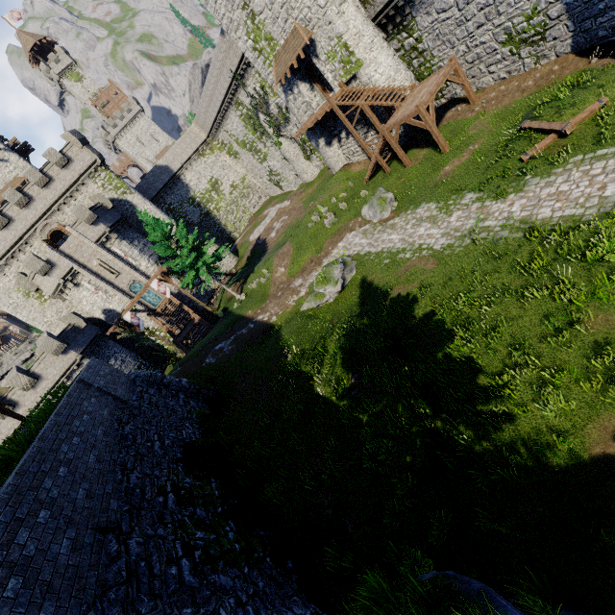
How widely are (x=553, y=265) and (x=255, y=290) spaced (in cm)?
2227

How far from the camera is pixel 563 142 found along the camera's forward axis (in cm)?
1215

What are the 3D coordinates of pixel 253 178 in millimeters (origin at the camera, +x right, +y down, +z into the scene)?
(-9209, -21922, 52156)

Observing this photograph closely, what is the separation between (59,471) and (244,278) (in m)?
27.6

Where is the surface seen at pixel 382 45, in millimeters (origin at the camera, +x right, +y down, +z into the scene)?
(4998, -17351, 20375)

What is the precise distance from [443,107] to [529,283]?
18229 mm

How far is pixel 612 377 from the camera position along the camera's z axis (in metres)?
6.77

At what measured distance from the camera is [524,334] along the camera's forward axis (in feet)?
28.6

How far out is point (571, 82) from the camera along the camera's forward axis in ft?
45.5

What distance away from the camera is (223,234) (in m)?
50.8

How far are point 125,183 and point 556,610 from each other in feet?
154

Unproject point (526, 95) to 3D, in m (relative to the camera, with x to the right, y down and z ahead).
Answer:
(11.39, -11.04, 16.02)

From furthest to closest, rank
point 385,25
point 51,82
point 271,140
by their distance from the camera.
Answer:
point 51,82
point 271,140
point 385,25

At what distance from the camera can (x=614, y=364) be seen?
271 inches

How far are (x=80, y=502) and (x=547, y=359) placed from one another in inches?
458

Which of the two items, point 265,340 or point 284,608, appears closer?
point 284,608

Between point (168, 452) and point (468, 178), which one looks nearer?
point (168, 452)

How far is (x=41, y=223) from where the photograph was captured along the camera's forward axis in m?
34.5

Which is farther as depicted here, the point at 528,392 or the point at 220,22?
the point at 220,22

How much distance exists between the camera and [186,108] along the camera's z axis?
79.5m

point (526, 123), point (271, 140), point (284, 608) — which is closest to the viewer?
point (284, 608)

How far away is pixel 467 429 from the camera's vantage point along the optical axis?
8297 mm

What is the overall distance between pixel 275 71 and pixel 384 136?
12.7 meters
